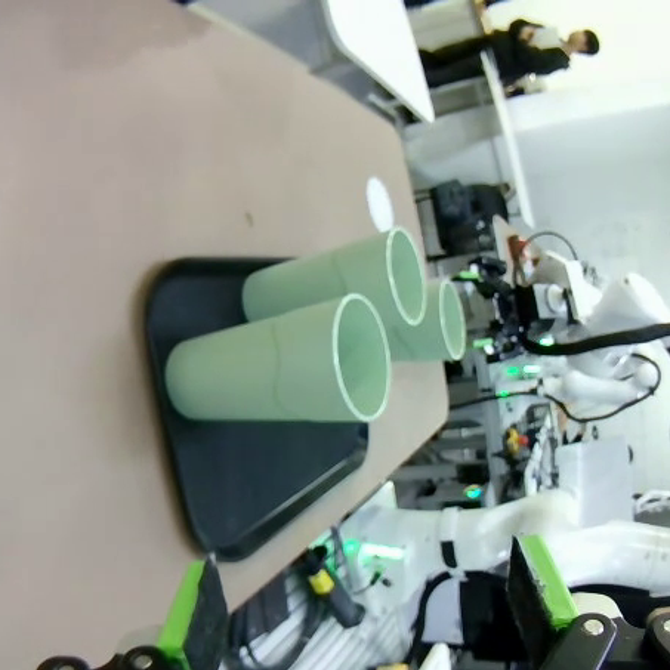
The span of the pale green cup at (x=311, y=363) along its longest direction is one hundred seventy-three millimetres.
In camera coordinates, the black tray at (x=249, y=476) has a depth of four hundred ninety-one millimetres.
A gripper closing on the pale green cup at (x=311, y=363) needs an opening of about seventy-one millimetres.
